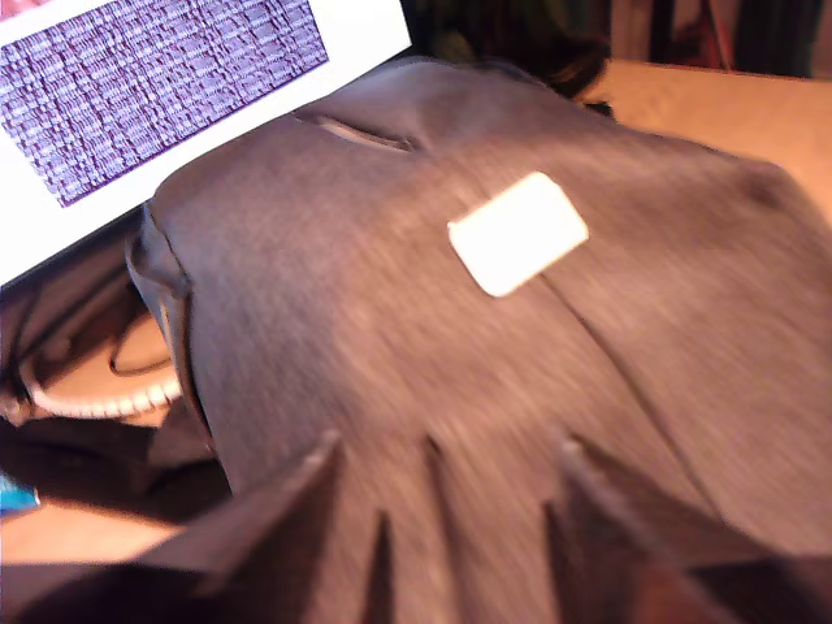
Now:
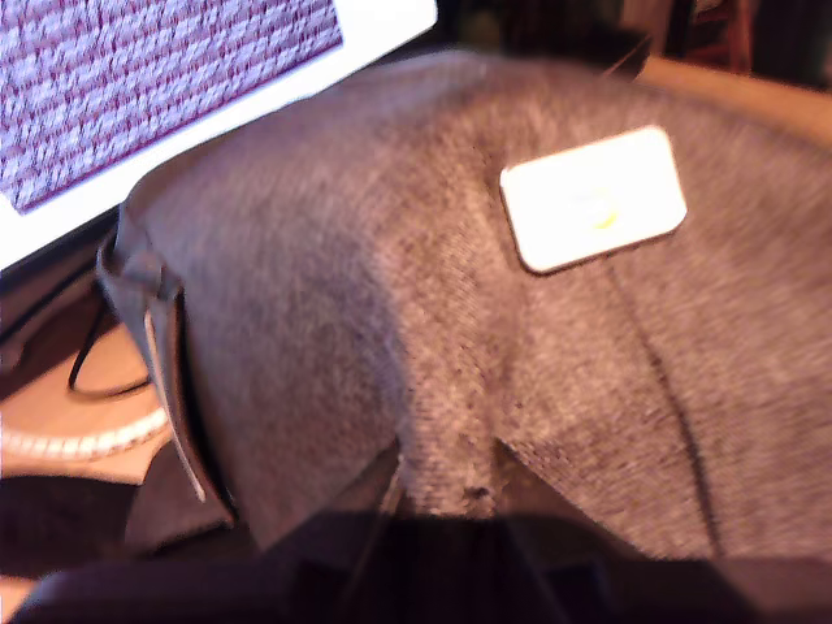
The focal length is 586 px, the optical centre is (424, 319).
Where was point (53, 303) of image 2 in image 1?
[95, 300]
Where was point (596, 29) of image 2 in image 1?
[559, 40]
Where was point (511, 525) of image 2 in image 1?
on the gripper
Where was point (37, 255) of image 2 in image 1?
[79, 244]
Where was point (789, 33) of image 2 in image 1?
[767, 37]
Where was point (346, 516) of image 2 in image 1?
on the gripper
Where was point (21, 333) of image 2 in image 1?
[68, 325]
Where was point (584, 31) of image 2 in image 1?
[548, 43]
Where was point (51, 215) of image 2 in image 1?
[90, 210]
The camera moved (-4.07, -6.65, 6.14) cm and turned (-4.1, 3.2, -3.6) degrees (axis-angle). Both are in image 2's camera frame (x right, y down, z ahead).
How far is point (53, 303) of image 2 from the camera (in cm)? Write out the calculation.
In image 1: (95, 300)
Lens distortion: small
Without the rotation = (95, 300) rotated by (4.1, -3.2, 3.6) degrees = (52, 234)
Disparity in y = 234 - 303 = -69 px
Pixels from centre = 234 - 319 = -85 px
Depth = (focal length * move down - pixels from centre * move ahead) / disparity = (586 * (-6.65) - (-85) * 6.14) / (-69) = (-3896.9 - (-521.9)) / (-69) = -3375 / (-69) = 48.9 cm
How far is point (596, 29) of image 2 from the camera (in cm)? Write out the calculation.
In image 1: (559, 40)
Lens distortion: small
Without the rotation = (559, 40) rotated by (4.1, -3.2, 3.6) degrees = (548, -1)
Disparity in x = 548 - 596 = -48 px
Pixels from centre = 548 - 424 = 124 px
Depth = (focal length * move right - pixels from centre * move ahead) / disparity = (586 * (-4.07) - 124 * 6.14) / (-48) = (-2385.02 - 761.36) / (-48) = -3146.38 / (-48) = 65.5 cm
